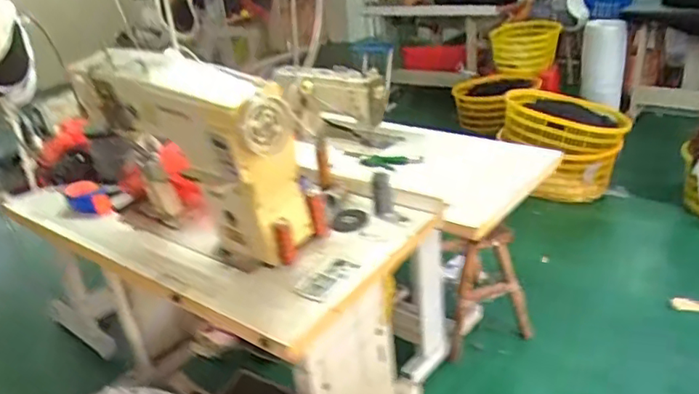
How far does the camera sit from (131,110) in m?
1.23

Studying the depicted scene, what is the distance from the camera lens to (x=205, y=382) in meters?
1.93

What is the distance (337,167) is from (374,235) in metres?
0.34

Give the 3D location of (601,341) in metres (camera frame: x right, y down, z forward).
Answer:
(0.765, 0.437, 1.741)

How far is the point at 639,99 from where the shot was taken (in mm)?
2496

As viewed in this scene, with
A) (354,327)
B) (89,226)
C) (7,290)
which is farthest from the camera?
(7,290)

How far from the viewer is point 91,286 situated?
1981 millimetres

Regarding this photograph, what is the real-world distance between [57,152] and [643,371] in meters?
1.87

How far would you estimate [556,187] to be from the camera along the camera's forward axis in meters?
2.37

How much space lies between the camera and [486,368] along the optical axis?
1.74 meters

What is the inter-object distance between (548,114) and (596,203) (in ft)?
1.34

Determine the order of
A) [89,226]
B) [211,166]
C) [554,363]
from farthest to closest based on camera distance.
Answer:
[554,363] → [89,226] → [211,166]

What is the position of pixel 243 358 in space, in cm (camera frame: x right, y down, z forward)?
(-34.2, 52.0, 184.9)

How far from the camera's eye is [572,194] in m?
2.37

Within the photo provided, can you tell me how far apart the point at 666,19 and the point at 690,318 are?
124.0cm

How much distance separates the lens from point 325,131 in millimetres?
2050

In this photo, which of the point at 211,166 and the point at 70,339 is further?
the point at 70,339

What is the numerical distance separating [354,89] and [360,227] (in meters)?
0.61

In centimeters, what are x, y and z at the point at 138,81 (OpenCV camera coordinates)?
(-42.2, -23.2, 114.8)

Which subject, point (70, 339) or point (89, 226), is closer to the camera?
point (89, 226)

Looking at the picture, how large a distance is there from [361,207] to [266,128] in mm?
399

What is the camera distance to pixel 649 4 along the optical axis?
2.38m

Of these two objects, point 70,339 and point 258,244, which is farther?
point 70,339
